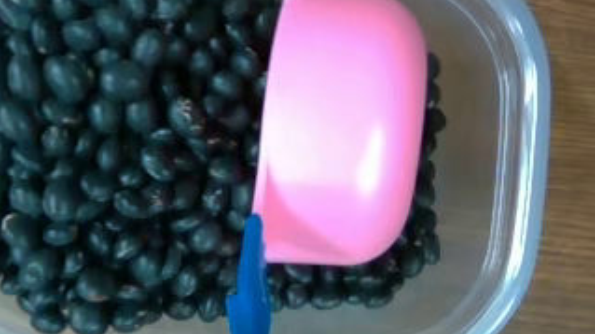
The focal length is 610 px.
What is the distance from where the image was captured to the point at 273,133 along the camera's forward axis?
14.1cm

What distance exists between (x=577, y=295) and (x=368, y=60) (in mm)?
156

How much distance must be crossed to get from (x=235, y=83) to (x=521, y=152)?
0.252 feet

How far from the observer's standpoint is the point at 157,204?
6.01 inches

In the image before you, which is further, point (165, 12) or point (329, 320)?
point (329, 320)

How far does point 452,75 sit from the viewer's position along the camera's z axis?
0.764ft

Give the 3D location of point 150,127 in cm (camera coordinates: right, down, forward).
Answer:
(-3.8, -1.0, 15.6)

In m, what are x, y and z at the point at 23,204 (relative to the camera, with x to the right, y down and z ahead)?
(-0.066, 0.009, 0.140)

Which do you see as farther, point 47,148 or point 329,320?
point 329,320

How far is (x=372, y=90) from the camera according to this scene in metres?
0.142

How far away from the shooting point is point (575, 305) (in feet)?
0.791

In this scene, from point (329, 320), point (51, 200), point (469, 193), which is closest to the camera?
point (51, 200)

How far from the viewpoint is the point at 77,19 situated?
149mm

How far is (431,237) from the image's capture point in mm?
192

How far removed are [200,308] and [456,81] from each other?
0.433 feet

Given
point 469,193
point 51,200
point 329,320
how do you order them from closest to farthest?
point 51,200 → point 329,320 → point 469,193

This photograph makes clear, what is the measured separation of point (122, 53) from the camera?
0.503ft

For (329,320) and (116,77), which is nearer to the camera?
(116,77)

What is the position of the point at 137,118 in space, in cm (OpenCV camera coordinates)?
(-4.1, -1.2, 15.4)

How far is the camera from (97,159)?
0.494ft

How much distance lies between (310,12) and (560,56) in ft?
0.455

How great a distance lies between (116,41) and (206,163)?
0.038 meters

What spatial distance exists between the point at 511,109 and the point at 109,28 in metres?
0.107
